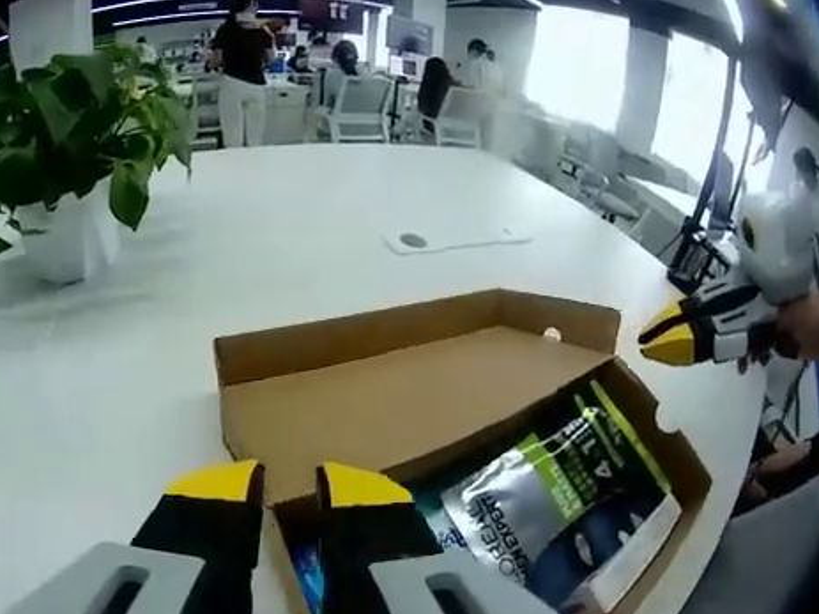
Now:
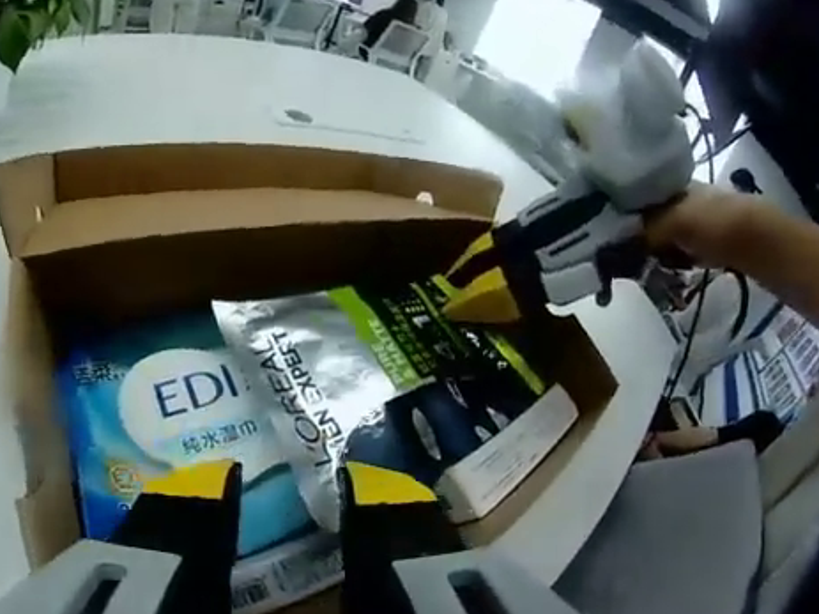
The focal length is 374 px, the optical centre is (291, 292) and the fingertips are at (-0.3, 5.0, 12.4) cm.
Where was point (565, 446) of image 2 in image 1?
[672, 541]
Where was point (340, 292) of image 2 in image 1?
[527, 445]
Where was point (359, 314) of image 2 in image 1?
[543, 463]
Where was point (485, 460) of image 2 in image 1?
[613, 571]
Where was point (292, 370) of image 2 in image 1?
[497, 524]
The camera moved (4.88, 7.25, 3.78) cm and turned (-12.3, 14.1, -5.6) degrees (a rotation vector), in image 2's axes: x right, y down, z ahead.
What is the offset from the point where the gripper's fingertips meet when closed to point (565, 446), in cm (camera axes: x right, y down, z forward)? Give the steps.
Match in image 1: (672, 541)
Lens distortion: too large to triangulate
Depth ~ 14.7 cm
Right of the camera ~ 14.6 cm
Down from the camera ~ 8.2 cm
From the fingertips = (right, down, depth) - fingertips = (14.6, 8.2, 14.7) - (-0.3, 5.0, 12.4) = (14.9, 3.2, 2.3) cm
Is that point where the fingertips would close? no
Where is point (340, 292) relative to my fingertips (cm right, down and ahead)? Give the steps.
Match in image 1: (527, 445)
Lens distortion: too large to triangulate
Depth ~ 20.3 cm
Right of the camera = (x - centre x) * depth / focal length = (340 - 291) * 20.3 / 374 = 2.7 cm
Down from the camera = (y - centre y) * depth / focal length = (292 - 292) * 20.3 / 374 = 0.0 cm
From the fingertips = (right, down, depth) - fingertips = (2.7, 0.0, 20.3) - (-0.3, 5.0, 12.4) = (3.0, -5.0, 7.9) cm
Is that point where the fingertips would close? no
